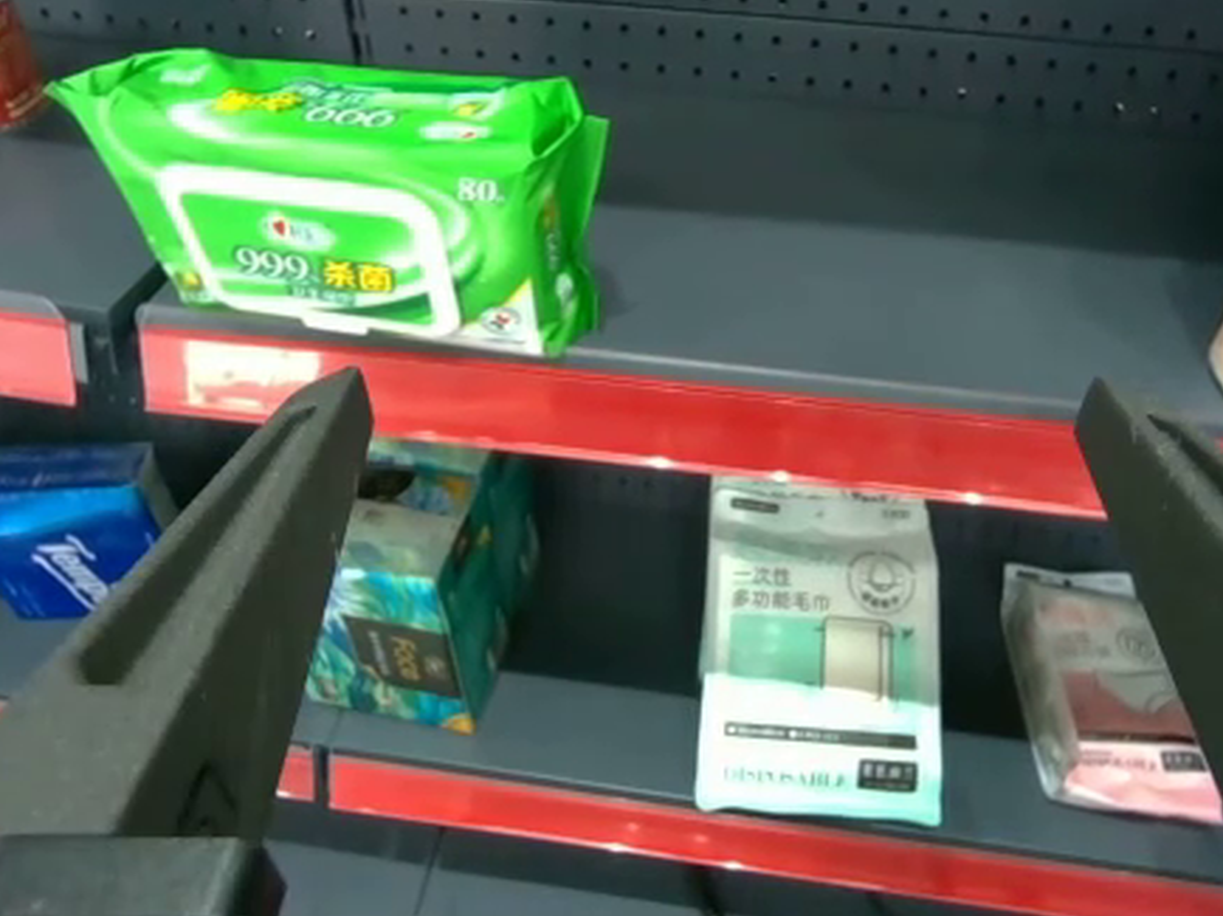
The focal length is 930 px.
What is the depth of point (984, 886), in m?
0.63
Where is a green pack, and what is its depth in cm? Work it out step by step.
Position in the image: (359, 195)
Opposite edges: (117, 182), (587, 220)
Apparent span = √((587 - 117)² + (220 - 182)²) = 472 px
Physical span ≈ 17.3 cm
Depth = focal length × physical span / apparent span = 930 × 17.3 / 472 = 34.1 cm
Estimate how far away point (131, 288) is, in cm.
39.2
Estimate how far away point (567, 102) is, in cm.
33.6
